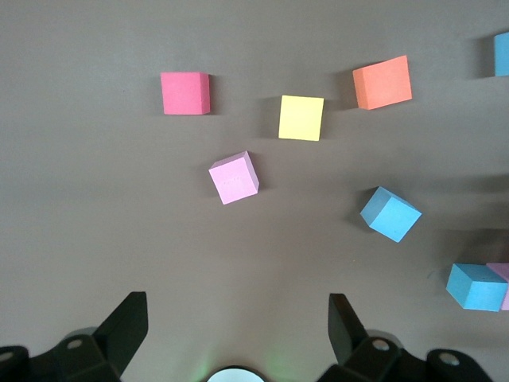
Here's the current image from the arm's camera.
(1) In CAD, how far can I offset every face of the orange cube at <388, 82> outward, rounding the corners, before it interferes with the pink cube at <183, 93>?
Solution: ~22.0 centimeters
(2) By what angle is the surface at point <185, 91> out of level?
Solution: ~1 deg
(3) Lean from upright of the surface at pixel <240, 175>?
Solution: ~88 deg
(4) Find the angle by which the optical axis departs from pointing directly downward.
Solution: ~18 deg
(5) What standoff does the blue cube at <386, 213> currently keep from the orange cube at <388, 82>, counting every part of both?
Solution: ~13.7 centimeters
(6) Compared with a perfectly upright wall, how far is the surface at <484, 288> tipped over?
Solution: ~89 deg
